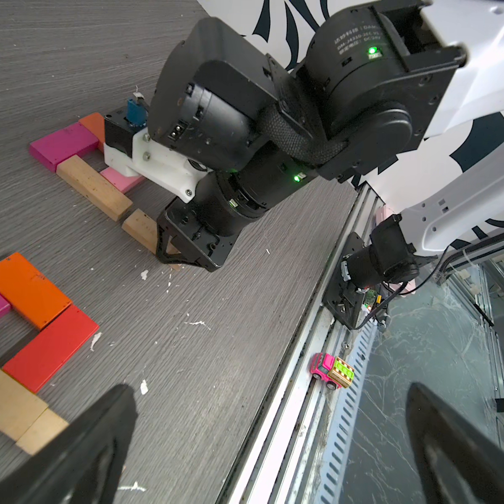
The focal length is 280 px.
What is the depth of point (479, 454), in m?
0.07
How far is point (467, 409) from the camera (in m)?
0.56
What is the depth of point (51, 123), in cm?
32.0
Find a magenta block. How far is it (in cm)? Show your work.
Pixel: (69, 142)
Edge pixels: (38, 160), (89, 130)
Size in the image = √((89 - 38)² + (160 - 130)²) = 59 px
True size ≈ 6.1 cm
Depth = focal length · true size / size in the image = 280 · 6.1 / 59 = 28.9 cm
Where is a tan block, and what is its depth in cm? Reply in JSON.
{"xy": [75, 170], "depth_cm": 29.8}
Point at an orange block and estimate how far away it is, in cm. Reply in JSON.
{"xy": [13, 277], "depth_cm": 23.1}
